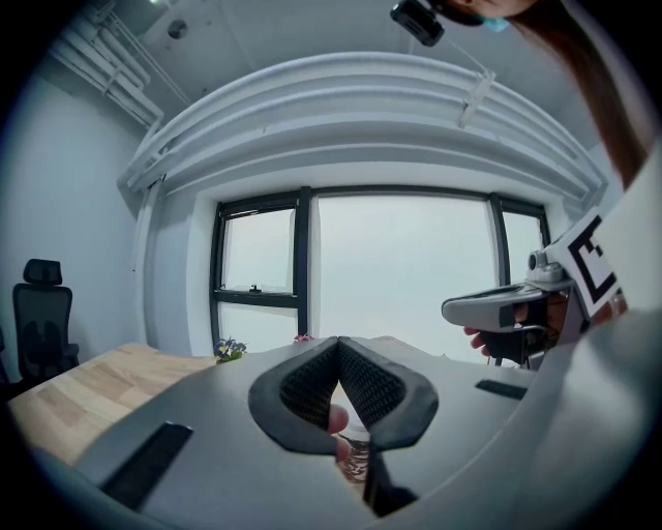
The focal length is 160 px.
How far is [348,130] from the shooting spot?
2.749 feet

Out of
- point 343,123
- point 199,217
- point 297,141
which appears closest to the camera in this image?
point 343,123

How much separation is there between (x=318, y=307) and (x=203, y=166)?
5.244ft

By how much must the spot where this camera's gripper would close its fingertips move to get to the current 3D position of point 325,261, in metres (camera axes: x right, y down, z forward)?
(-0.067, -0.070, 1.068)

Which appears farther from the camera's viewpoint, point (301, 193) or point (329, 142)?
point (301, 193)

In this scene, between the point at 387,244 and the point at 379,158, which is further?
the point at 387,244

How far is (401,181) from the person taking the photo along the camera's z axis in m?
1.038

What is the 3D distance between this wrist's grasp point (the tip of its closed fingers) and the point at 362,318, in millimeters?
1077

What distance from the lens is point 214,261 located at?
4.100 feet

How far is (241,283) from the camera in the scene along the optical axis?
1.276 metres

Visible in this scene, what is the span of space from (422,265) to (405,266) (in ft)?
0.422

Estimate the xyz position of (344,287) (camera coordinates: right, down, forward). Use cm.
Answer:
(8.7, 17.5, 114.3)

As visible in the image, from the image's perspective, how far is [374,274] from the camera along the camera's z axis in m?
1.112

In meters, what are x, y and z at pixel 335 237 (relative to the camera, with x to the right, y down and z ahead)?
(0.019, -0.198, 1.177)

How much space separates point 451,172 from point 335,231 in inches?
37.22

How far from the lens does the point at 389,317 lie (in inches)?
42.32

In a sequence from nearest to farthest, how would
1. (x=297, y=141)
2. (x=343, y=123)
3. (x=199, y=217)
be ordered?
1. (x=343, y=123)
2. (x=297, y=141)
3. (x=199, y=217)

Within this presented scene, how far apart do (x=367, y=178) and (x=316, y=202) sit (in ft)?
1.450

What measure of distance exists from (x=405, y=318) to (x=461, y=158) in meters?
1.213

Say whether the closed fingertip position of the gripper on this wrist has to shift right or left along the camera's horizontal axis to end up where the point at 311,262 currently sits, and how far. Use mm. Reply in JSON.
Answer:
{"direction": "left", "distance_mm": 169}

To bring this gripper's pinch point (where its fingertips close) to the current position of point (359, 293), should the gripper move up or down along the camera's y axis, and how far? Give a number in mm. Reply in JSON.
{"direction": "down", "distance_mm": 166}

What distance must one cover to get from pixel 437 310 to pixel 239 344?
123.2 cm

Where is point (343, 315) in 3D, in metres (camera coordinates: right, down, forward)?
(0.080, 0.386, 1.131)

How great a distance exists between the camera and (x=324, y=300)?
116.1 centimetres

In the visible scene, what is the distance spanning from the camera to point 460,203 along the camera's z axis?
3.386 ft

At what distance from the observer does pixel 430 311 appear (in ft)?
3.365

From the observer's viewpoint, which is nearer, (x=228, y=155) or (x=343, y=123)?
(x=343, y=123)
